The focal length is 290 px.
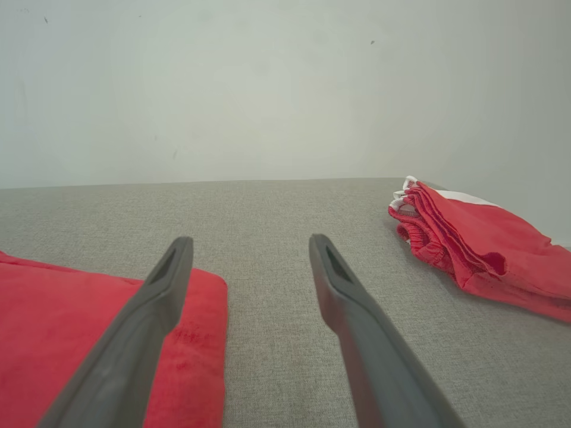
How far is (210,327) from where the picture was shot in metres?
0.185

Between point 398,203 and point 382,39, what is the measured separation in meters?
0.374

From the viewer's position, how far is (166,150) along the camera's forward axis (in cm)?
59.0

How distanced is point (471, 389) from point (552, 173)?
738 millimetres

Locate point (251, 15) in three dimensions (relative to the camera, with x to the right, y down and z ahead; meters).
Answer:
(-0.059, -0.335, 0.513)

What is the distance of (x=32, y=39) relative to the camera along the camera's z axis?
0.477 m

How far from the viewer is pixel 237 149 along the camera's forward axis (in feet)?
1.999

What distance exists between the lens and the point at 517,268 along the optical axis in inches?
8.76

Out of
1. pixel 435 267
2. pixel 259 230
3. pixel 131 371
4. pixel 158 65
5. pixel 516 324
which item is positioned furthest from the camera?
pixel 158 65

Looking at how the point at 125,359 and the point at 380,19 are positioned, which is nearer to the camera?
the point at 125,359

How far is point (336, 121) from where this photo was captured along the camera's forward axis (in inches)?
23.96

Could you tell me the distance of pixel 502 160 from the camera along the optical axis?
67.9 centimetres

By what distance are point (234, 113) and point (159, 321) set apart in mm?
556

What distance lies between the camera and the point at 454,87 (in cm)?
60.2

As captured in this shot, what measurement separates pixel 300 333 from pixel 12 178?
27.66 inches

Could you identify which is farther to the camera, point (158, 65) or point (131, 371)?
point (158, 65)

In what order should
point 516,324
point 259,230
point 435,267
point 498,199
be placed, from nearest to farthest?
point 516,324 → point 435,267 → point 259,230 → point 498,199

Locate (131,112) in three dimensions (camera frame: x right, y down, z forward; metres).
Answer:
(-0.295, -0.194, 0.551)

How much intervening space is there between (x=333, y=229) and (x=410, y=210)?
83 millimetres

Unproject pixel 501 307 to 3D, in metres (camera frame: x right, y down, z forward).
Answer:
(0.178, 0.077, 0.248)

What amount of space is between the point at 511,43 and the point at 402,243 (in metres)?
0.516

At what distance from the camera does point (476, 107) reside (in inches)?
24.53

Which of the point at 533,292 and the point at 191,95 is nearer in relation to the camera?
the point at 533,292
